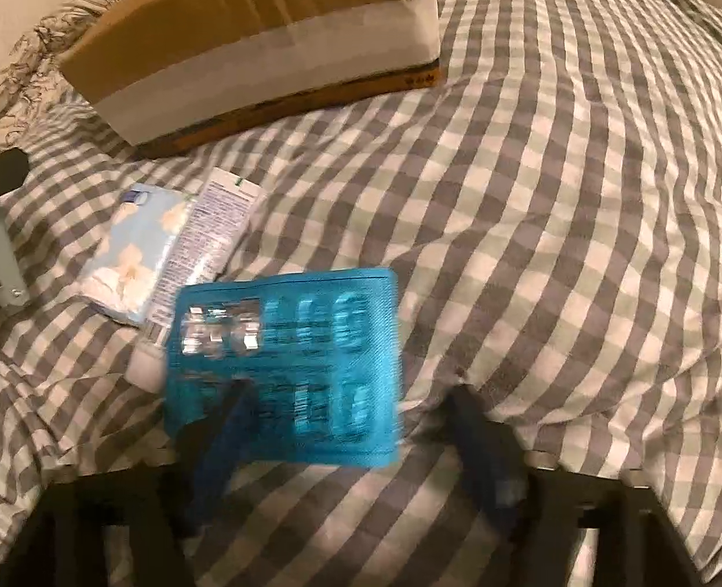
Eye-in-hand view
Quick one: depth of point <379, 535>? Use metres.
The camera is 0.080 m from point <379, 535>.

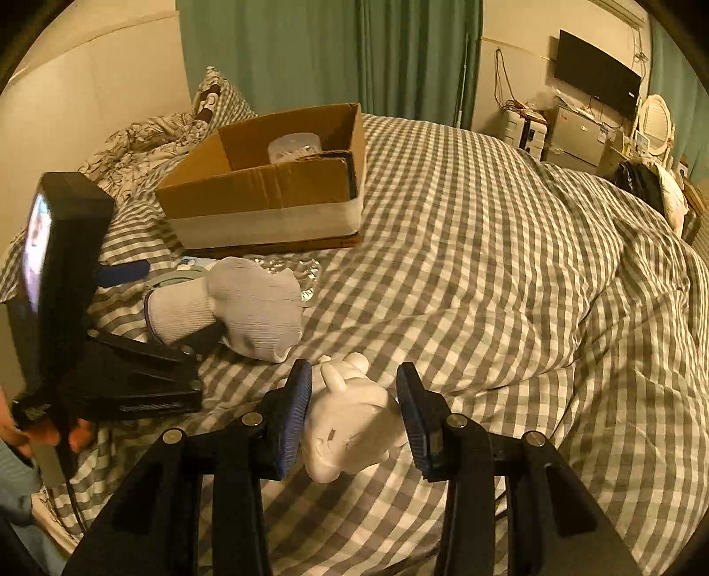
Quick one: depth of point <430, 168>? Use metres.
The camera is 0.375 m from point <430, 168>.

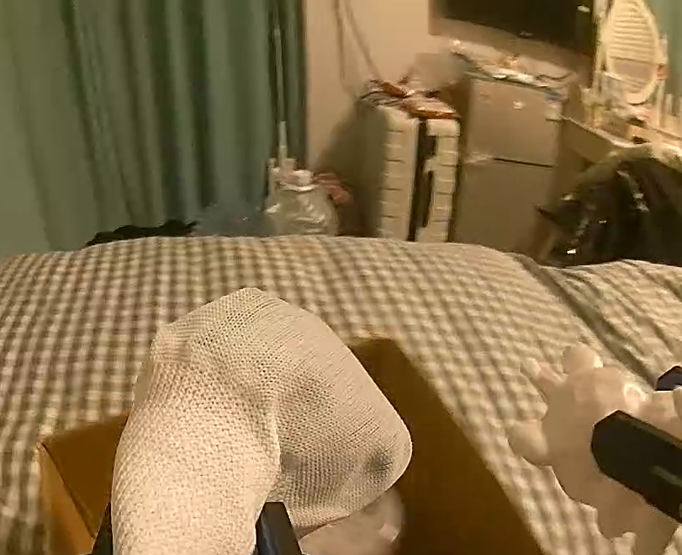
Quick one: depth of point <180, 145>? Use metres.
The camera is 2.091 m from point <180, 145>.

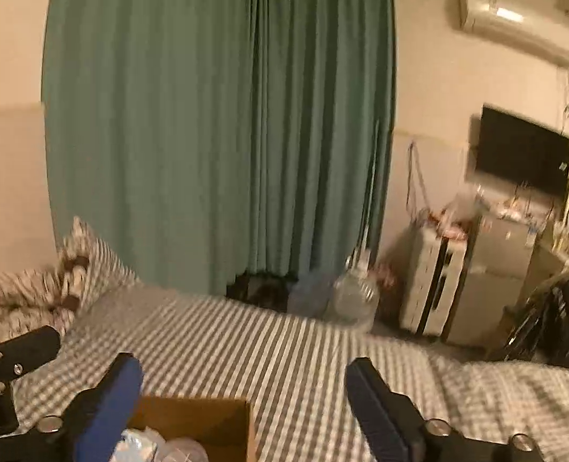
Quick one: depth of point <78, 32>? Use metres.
The camera is 0.727 m from point <78, 32>.

